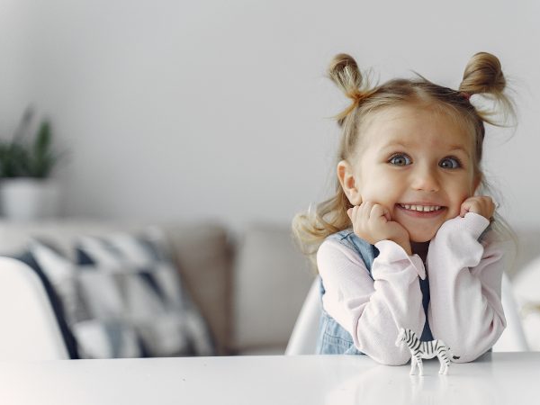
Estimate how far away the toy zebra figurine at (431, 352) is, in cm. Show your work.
Opposite edges: (397, 337), (458, 358)
True size: about 7.0 cm
Size in the image = sqrt((458 - 397)^2 + (358 - 337)^2) = 65 px
Focal length: about 750 px
Depth = focal length * true size / size in the image = 750 * 7.0 / 65 = 80.8 cm
